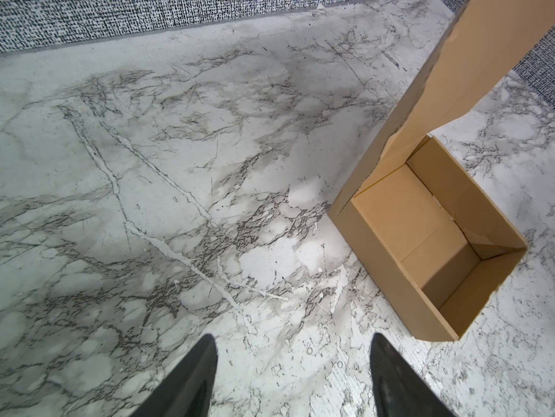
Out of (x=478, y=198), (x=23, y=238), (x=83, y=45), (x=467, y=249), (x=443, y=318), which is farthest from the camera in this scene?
(x=83, y=45)

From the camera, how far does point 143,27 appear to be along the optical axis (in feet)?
1.185

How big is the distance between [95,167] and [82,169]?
0.036ft

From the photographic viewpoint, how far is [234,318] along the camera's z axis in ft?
0.696

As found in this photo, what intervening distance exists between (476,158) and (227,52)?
409 mm

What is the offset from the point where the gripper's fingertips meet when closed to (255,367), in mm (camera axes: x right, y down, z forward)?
(-24, 75, 107)

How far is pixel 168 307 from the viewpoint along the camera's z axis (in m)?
0.208

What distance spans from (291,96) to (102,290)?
0.995ft

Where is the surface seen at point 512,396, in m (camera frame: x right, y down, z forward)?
(0.242, 0.180, 0.219)

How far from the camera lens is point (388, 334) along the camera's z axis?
0.226 m

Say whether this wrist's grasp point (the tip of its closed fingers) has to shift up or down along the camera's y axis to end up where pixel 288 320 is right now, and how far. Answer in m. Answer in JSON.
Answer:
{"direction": "down", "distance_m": 0.046}

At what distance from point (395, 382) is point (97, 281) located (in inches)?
9.32

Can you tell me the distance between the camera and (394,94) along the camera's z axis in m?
0.377

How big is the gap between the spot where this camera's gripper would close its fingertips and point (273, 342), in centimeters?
13.1

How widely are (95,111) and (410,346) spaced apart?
0.412m

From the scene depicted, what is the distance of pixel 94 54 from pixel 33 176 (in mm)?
165

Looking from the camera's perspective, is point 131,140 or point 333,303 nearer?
point 333,303

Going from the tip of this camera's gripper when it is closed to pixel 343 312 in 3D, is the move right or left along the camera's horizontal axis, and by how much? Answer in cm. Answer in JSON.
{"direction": "right", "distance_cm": 6.2}

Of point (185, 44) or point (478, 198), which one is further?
point (185, 44)

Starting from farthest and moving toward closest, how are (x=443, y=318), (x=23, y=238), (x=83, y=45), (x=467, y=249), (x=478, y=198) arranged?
1. (x=83, y=45)
2. (x=467, y=249)
3. (x=478, y=198)
4. (x=23, y=238)
5. (x=443, y=318)

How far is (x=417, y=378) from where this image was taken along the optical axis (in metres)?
0.068

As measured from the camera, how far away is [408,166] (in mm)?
316

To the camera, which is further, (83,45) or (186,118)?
(83,45)

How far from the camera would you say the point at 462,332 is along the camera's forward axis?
0.187 metres

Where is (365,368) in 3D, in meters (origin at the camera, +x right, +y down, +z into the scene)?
(0.083, 0.141, 0.211)

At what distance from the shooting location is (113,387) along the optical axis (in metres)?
0.182

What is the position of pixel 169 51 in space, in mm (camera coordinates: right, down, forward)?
(-144, -197, 330)
